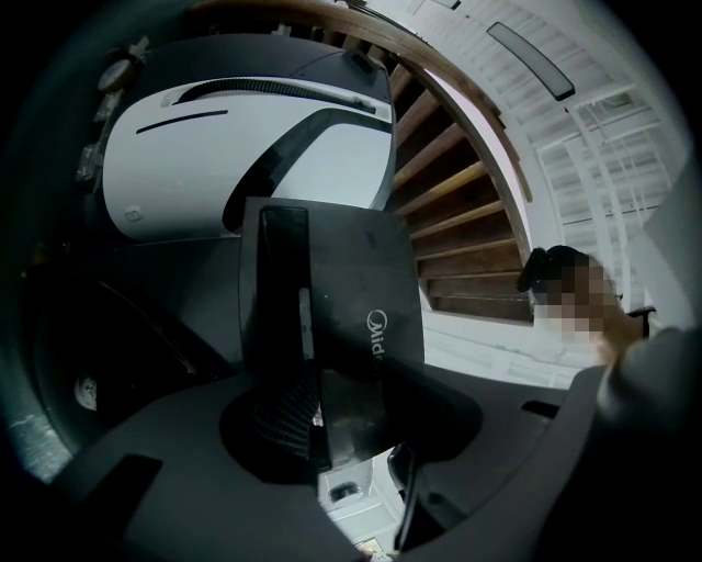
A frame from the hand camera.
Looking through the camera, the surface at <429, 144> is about 1.0 meters away.
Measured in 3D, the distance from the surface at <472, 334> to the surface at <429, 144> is 1.9 meters.
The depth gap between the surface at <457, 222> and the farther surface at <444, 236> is 0.2 meters.
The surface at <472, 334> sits 1.5 meters from the camera.
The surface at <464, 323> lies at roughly 1.6 meters from the camera.
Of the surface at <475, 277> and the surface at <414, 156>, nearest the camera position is the surface at <414, 156>.
